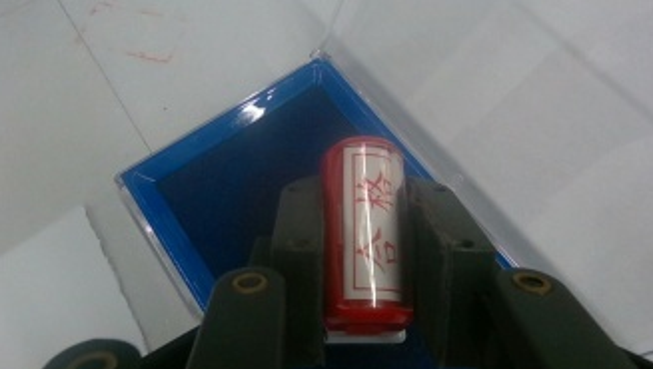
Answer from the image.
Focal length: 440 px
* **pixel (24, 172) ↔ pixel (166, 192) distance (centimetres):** 6.3
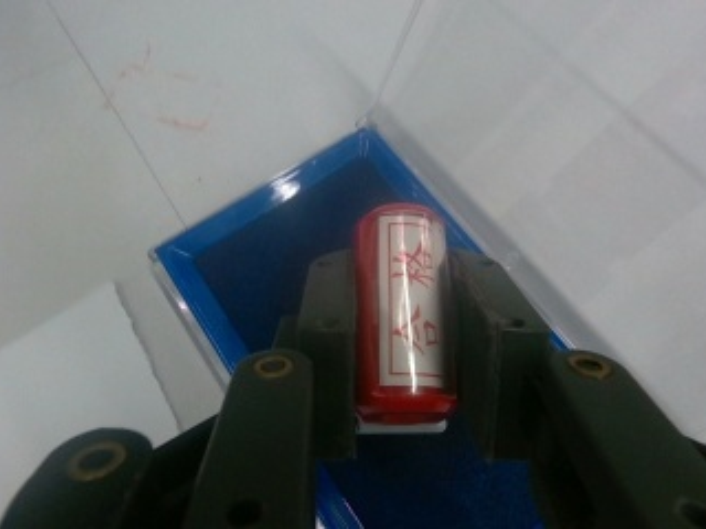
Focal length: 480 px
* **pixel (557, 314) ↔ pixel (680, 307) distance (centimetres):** 4.2
